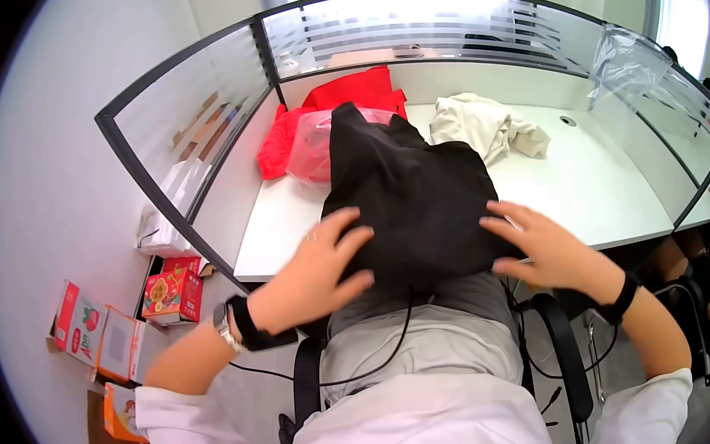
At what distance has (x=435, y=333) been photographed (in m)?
0.376

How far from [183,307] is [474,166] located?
4.770ft

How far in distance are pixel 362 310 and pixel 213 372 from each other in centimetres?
30.0

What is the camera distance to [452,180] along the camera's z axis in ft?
1.471

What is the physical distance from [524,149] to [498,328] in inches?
15.29

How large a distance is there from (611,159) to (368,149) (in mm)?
698

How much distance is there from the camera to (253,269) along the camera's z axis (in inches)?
23.58

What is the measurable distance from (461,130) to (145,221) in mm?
1737

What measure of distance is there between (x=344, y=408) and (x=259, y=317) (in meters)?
0.169

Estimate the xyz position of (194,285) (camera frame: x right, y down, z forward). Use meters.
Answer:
(-0.952, 0.361, 1.315)

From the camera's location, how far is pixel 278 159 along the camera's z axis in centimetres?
55.5

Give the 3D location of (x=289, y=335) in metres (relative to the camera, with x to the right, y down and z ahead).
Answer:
(-0.086, 0.145, 0.313)

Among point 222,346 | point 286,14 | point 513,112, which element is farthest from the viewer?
point 286,14

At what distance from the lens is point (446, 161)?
0.470 m

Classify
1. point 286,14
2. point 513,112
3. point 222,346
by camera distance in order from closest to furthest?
point 222,346, point 513,112, point 286,14

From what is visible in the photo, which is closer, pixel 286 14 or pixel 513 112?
pixel 513 112

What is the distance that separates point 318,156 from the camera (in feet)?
1.427

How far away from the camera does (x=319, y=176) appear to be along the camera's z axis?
1.494 feet

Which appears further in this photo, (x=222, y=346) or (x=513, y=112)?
(x=513, y=112)

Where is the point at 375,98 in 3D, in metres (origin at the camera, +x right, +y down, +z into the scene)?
(0.047, -0.313, 0.620)

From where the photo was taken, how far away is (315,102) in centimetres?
67.0

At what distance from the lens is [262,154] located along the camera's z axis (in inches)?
21.27
